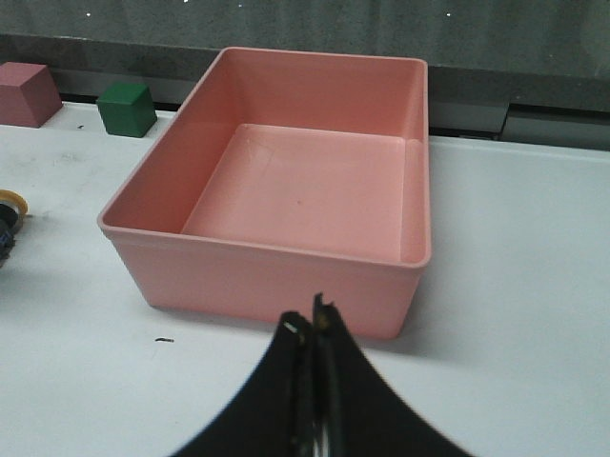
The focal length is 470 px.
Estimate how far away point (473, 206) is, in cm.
50.4
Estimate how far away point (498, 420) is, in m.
0.339
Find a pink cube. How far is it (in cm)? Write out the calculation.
Position in the image: (30, 99)
Edges: (30, 64), (30, 126)
Size in the image = 126 - 64 = 62 px
Actual size ~ 8.0 cm
Depth = focal length * actual size / size in the image = 470 * 8.0 / 62 = 60.6 cm
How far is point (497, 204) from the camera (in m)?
0.506
